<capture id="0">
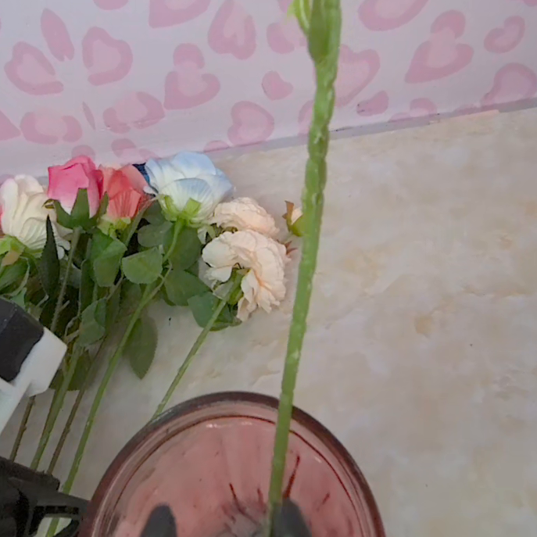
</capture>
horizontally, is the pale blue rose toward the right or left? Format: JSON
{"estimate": "left"}
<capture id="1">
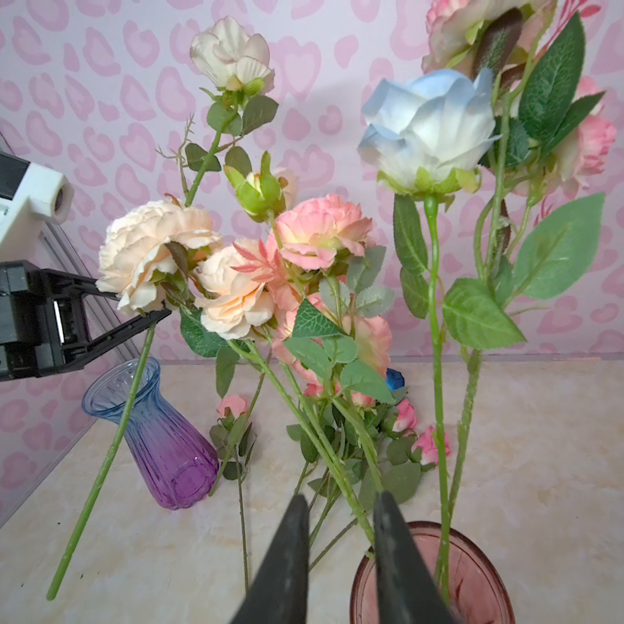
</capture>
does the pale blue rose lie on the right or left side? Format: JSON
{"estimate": "right"}
